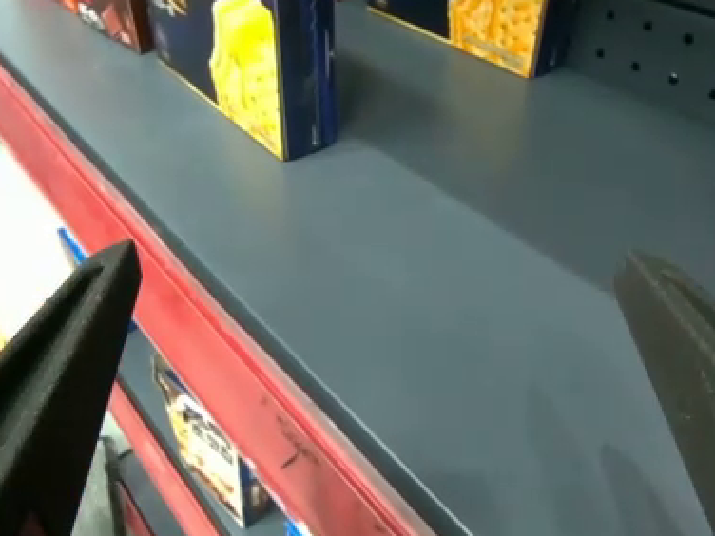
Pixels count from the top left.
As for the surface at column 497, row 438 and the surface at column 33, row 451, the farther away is the surface at column 497, row 438.
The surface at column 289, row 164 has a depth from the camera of 360 millimetres.
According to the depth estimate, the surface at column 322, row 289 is 292 millimetres from the camera.
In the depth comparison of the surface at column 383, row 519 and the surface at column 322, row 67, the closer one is the surface at column 383, row 519.
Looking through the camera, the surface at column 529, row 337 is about 272 millimetres away.
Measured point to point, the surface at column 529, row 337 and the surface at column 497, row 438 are 53 millimetres apart.
